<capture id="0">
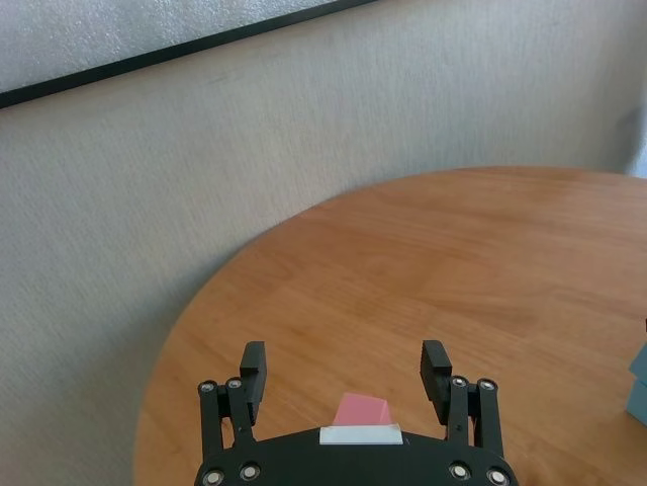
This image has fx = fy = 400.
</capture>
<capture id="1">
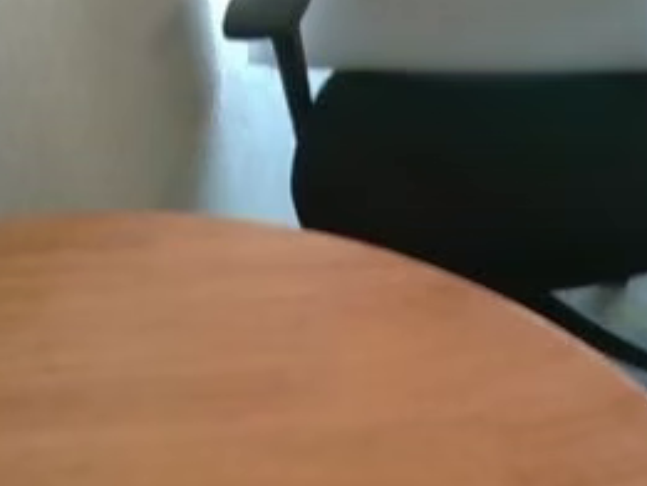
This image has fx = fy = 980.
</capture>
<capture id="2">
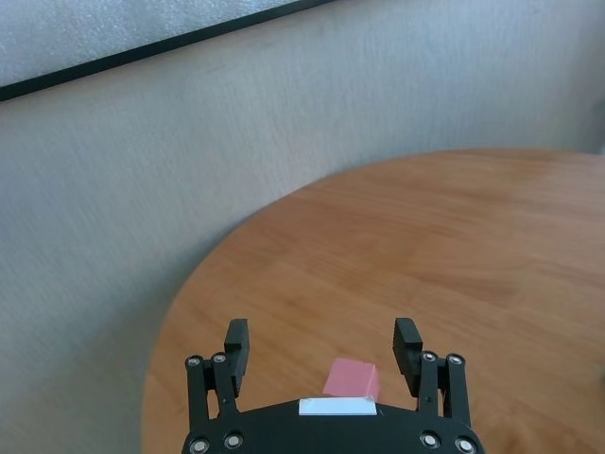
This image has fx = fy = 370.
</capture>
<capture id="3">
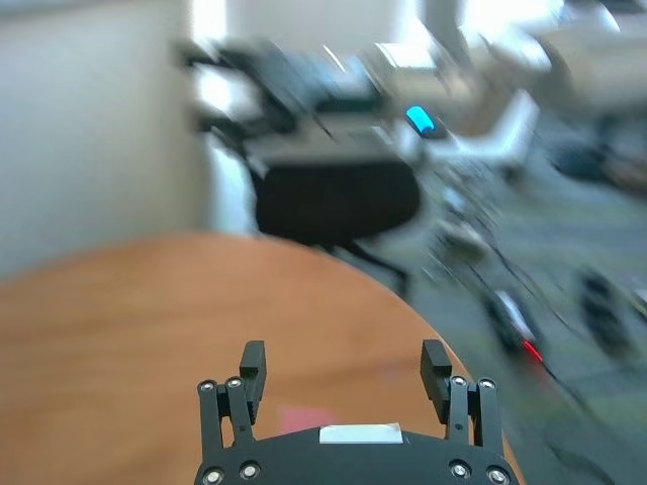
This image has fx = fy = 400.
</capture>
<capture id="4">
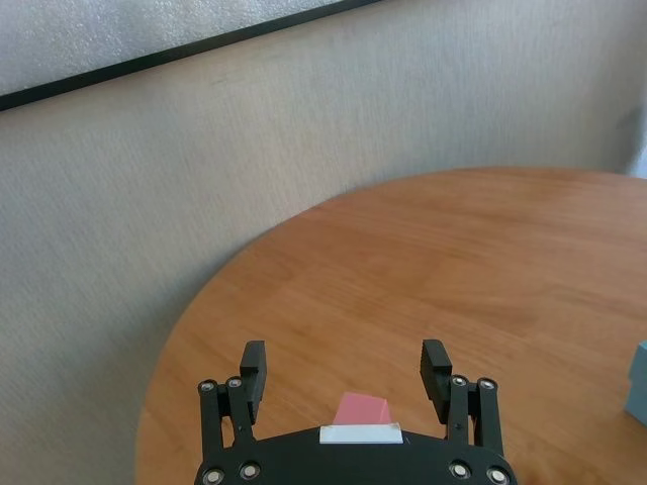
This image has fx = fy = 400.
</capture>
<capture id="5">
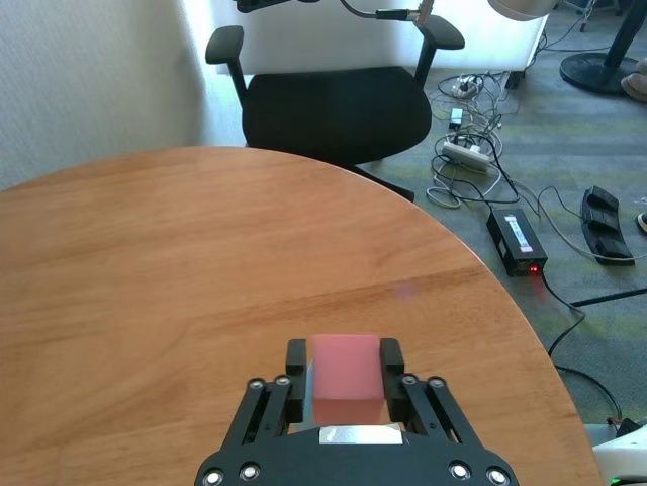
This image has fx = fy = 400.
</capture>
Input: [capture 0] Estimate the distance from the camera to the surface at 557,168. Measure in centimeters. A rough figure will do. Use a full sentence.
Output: The camera sees the surface at 557,168 at a depth of 52 centimetres.
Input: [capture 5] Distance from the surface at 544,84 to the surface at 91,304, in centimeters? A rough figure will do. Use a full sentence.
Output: The estimated distance from the surface at 544,84 to the surface at 91,304 is 238 centimetres.
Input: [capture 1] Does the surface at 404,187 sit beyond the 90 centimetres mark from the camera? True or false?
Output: true
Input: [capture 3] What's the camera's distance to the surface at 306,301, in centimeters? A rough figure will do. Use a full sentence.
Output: Measured from the camera, the surface at 306,301 is 41 centimetres away.
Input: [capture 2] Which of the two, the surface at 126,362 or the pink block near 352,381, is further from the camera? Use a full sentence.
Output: Looking at the surface at 126,362 and the pink block near 352,381, the one further back is the surface at 126,362.
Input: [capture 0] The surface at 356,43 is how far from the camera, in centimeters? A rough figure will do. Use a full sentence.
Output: Seen from the camera, the surface at 356,43 lies at a depth of 53 centimetres.
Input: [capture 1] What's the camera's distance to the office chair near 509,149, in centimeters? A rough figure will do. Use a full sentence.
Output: The office chair near 509,149 has a depth from the camera of 120 centimetres.
